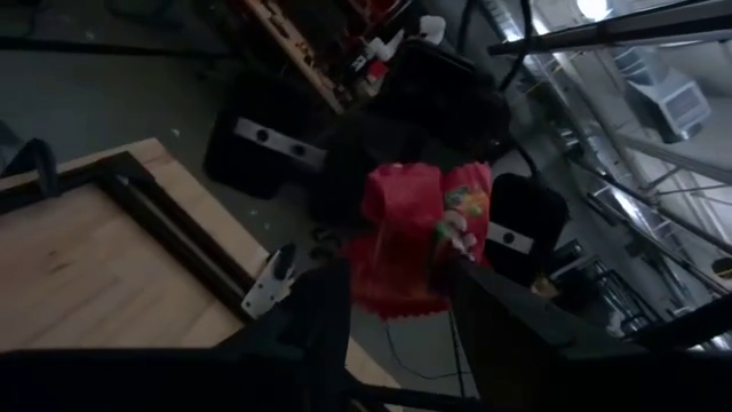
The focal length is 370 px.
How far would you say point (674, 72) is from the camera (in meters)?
3.354

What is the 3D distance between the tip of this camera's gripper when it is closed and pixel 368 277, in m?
0.010

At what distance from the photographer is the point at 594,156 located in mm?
4626

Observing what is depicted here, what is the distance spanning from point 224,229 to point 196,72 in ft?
9.004

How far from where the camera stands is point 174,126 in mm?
2307

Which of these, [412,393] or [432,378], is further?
[432,378]

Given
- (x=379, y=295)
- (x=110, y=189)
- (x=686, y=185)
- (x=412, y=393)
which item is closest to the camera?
(x=379, y=295)

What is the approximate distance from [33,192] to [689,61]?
4.469 metres

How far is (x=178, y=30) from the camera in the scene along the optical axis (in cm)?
310.5

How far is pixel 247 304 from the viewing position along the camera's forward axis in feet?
1.998

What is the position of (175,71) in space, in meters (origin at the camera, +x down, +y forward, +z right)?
(-1.015, 2.702, -1.419)

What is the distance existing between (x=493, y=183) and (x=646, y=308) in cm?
561.2

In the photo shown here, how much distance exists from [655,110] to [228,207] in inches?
149.45

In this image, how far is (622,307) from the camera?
461.4 cm

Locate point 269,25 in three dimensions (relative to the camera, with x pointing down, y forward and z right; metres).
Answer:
(-1.231, 2.465, -0.665)

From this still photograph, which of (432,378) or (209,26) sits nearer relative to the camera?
(432,378)

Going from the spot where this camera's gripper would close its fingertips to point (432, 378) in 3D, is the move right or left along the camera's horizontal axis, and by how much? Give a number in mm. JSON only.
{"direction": "right", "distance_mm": 487}

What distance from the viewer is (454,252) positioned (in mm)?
103

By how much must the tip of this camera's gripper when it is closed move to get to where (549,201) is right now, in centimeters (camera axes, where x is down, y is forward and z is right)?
(-2.3, 9.2, 8.9)

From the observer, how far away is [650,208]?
14.778ft

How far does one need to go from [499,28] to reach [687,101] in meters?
2.164

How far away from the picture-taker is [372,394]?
0.648 meters

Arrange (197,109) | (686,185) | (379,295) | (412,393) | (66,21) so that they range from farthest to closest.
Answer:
(686,185), (197,109), (66,21), (412,393), (379,295)

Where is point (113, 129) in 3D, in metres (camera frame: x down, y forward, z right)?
(-0.409, 1.882, -1.307)

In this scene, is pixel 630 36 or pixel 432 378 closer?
pixel 630 36

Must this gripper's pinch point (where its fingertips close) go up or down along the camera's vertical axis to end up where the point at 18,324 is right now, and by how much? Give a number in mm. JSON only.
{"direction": "down", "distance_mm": 96}

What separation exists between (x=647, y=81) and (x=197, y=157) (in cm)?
386.0
